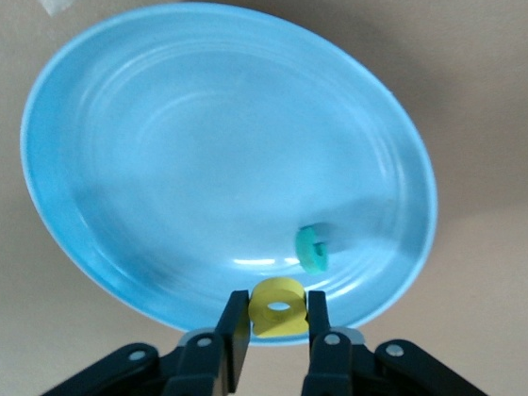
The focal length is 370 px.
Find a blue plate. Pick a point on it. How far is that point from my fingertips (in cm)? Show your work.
Where the fingertips would meet: pixel (278, 311), depth ≈ 16.4 cm
Blue plate: pixel (139, 132), depth ≈ 17.5 cm
Forward = object depth − fingertip depth = 17.5 − 16.4 = 1.1 cm
Right of the fingertips ≈ -6.8 cm
Down from the fingertips ≈ -8.2 cm
Straight-line distance = √(forward² + right² + down²) = √(1.1² + (-6.8)² + (-8.2)²) = 10.7 cm
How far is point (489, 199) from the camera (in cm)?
18.6
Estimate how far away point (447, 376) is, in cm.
9.7
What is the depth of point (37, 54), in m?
0.167
